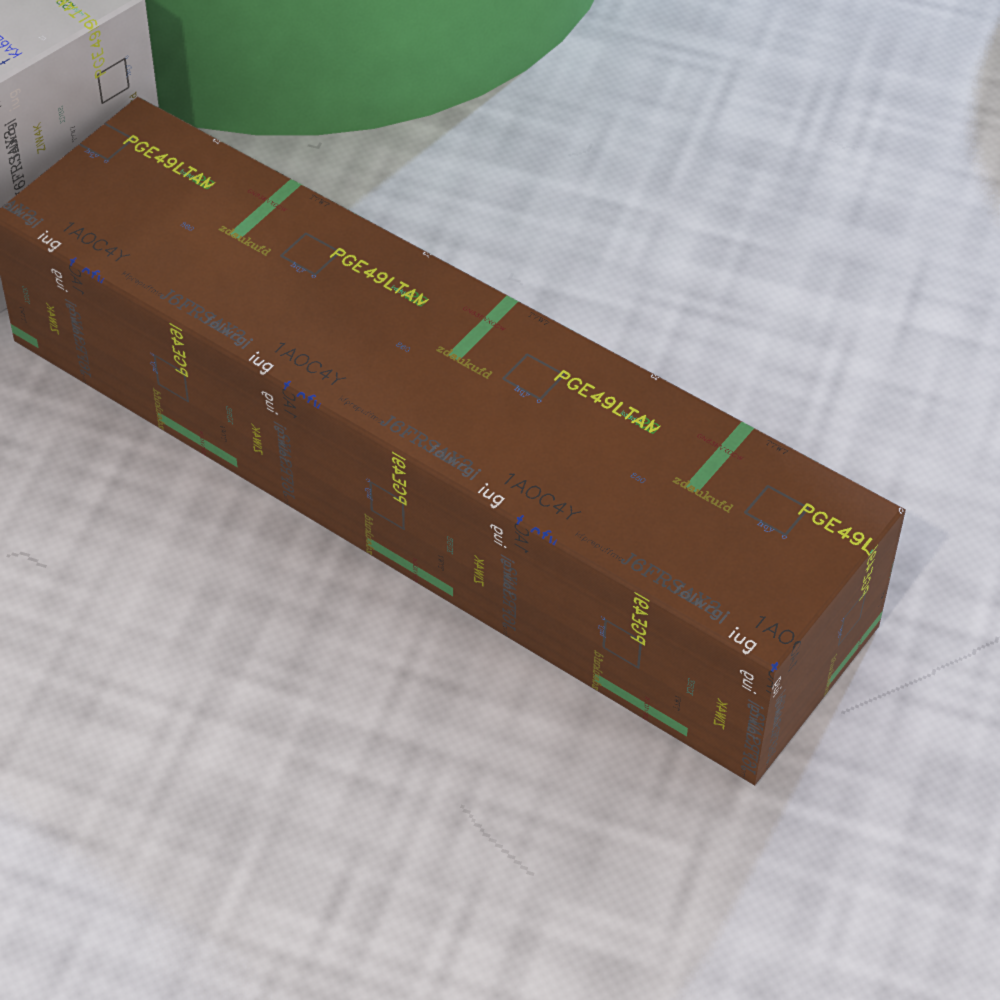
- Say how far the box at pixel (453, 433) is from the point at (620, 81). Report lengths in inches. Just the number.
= 6
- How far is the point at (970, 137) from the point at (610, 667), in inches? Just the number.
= 7
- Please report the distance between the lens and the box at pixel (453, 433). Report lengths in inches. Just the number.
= 19
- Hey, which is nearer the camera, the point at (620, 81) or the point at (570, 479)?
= point at (570, 479)
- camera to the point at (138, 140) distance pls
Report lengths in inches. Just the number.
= 21
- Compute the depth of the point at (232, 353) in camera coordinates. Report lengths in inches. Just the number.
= 19
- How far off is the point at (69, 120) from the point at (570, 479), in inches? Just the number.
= 6
